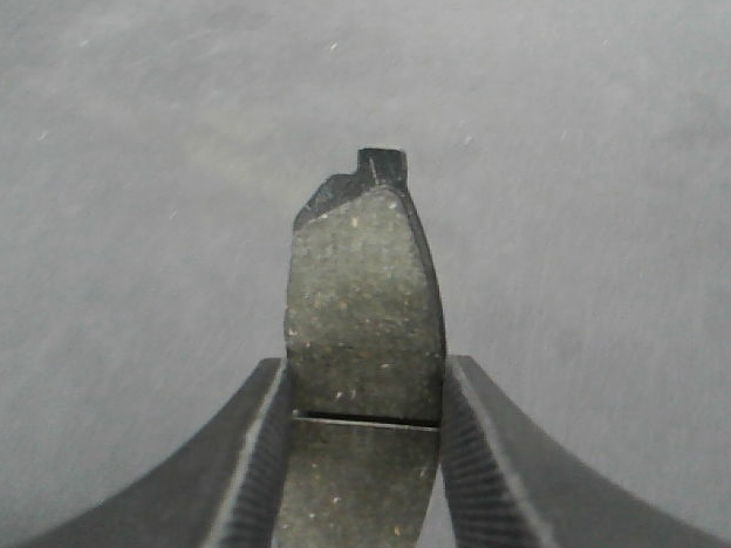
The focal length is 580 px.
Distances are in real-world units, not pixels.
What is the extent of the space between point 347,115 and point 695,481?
34.8cm

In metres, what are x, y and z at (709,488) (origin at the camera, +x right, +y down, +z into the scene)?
(0.167, 0.105, 0.287)

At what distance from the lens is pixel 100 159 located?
487mm

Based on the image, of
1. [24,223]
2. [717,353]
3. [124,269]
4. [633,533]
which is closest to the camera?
[633,533]

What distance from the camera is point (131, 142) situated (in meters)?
0.49

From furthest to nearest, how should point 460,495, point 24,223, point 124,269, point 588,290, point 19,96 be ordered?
point 19,96
point 24,223
point 124,269
point 588,290
point 460,495

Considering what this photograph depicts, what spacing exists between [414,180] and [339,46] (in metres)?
0.18

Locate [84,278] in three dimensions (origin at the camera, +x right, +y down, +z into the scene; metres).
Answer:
(-0.201, 0.003, 0.419)

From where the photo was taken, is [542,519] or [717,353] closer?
[542,519]

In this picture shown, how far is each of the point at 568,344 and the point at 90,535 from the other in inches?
12.37

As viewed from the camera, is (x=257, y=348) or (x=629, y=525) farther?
(x=257, y=348)

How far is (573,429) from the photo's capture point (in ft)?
1.02

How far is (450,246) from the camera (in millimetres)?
390

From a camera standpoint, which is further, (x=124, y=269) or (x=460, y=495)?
(x=124, y=269)

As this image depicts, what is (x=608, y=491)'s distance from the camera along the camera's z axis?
0.07m

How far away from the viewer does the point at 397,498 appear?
0.12 metres

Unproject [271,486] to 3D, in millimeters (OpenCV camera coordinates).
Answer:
(-16, 35, 98)

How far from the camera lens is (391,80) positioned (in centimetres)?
49.4

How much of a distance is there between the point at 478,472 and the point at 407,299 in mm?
39

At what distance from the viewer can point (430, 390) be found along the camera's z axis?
0.395 feet

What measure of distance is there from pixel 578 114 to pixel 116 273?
0.36 m

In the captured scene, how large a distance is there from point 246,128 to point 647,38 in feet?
1.12

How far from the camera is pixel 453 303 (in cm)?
36.6
